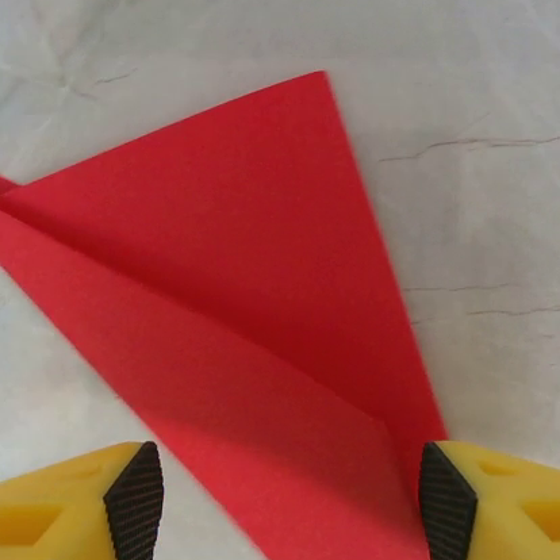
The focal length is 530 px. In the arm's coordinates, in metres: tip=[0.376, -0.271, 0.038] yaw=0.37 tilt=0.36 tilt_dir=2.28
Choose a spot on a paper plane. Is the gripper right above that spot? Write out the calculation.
Paper plane: pixel (252, 307)
Where the gripper would land: (298, 429)
Error right in the picture: about -0.009 m
Error up in the picture: about 0.026 m
Picture right, in the arm's axes = (cos(yaw), sin(yaw)) = (cos(0.37), sin(0.37)) = (0.932, 0.362)
Picture up, in the arm's axes = (-sin(yaw), cos(yaw)) = (-0.362, 0.932)
Move = error right * picture right + error up * picture up = -0.009 * (0.932, 0.362) + 0.026 * (-0.362, 0.932) = (-0.018, 0.021) m
Goal = tip + move = (0.376, -0.271) + (-0.018, 0.021) = (0.358, -0.250) m
Length of the move = sqrt((-0.018)^2 + 0.021^2) = 0.028 m
Lined up (within 0.02 m)? 0.028 >= 0.02, so no
